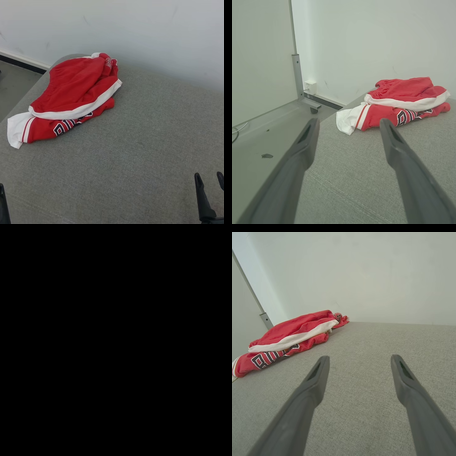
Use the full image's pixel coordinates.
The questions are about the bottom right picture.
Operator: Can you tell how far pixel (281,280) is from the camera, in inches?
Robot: The camera is 40.2 in from pixel (281,280).
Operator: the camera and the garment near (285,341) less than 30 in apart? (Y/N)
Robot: Y
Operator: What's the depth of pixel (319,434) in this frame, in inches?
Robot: It's about 7.7 in away.
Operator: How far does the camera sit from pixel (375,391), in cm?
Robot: About 21.8 cm.
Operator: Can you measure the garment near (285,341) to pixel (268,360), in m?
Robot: About 0.063 m.
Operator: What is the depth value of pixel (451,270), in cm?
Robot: Estimated at 42.5 cm.
